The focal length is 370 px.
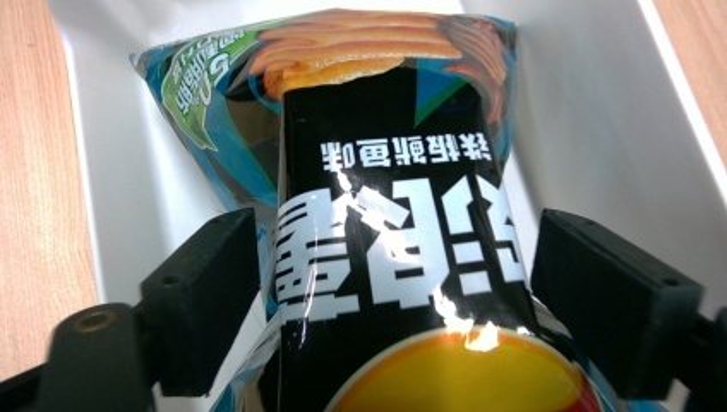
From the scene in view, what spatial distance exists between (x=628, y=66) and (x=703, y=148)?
0.123 ft

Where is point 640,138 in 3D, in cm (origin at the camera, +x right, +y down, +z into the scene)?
(10.1, -2.4, 13.4)

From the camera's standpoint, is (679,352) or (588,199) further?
(588,199)

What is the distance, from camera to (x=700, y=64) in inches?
8.59

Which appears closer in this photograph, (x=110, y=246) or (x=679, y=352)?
(x=679, y=352)

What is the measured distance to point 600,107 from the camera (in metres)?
0.146

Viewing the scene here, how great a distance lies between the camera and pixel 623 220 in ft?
0.486

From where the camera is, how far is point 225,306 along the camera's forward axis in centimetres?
7.7

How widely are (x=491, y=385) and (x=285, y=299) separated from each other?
0.037 metres

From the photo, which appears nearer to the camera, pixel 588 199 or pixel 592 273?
pixel 592 273

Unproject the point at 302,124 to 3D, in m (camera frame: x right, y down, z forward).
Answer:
(-0.012, -0.017, 0.077)

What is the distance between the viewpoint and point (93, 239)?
0.452 ft

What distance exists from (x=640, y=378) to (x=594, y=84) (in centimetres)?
12.2

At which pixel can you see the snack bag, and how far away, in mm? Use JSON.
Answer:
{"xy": [390, 213], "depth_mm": 68}

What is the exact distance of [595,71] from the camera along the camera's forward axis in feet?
0.473

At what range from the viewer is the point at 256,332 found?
164 millimetres

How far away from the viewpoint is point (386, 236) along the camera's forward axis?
0.218 feet

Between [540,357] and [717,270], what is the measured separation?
0.102 m
